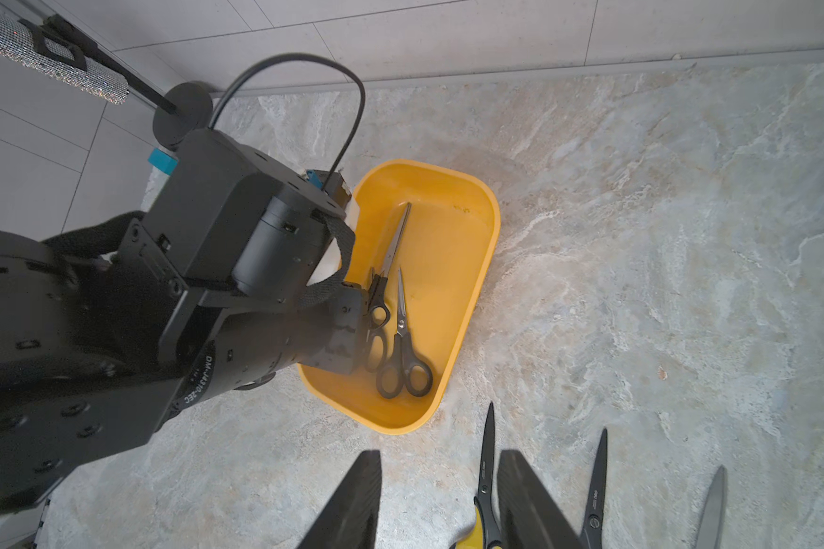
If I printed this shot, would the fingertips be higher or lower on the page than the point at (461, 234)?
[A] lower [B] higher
[A] lower
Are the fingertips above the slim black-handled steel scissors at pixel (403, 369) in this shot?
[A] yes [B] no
[B] no
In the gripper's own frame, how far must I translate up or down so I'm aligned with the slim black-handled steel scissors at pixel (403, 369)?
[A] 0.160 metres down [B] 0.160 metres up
[A] 0.160 metres down
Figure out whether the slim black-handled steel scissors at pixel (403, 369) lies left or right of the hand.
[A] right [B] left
[B] left
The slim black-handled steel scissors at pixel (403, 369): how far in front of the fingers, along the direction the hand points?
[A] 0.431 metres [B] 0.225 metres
[B] 0.225 metres
